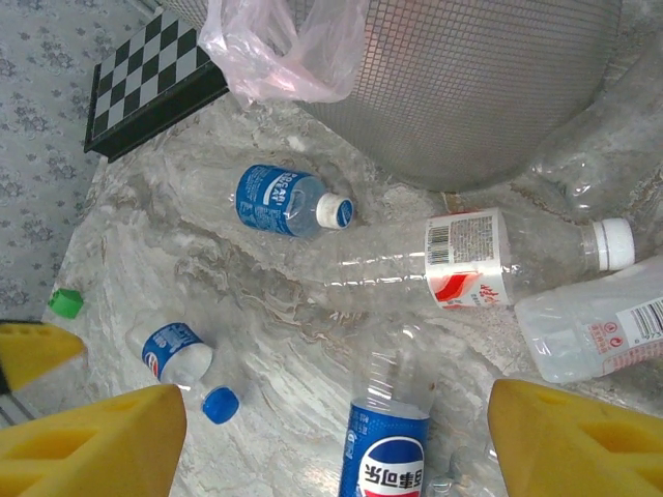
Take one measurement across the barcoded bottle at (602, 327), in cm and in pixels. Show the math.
Real size: about 5.0 cm
Endpoints: (588, 281), (616, 369)
Size in pixels = sqrt((616 - 588)^2 + (369 - 281)^2) = 92 px
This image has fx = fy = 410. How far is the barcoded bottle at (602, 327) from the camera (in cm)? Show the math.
Depth = focal length * real size / size in pixels = 410 * 5.0 / 92 = 22.3 cm
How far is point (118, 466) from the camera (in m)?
0.07
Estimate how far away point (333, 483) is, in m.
0.34
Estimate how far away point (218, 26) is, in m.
0.10
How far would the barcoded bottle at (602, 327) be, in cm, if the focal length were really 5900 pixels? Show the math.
Depth = focal length * real size / size in pixels = 5900 * 5.0 / 92 = 320.7 cm
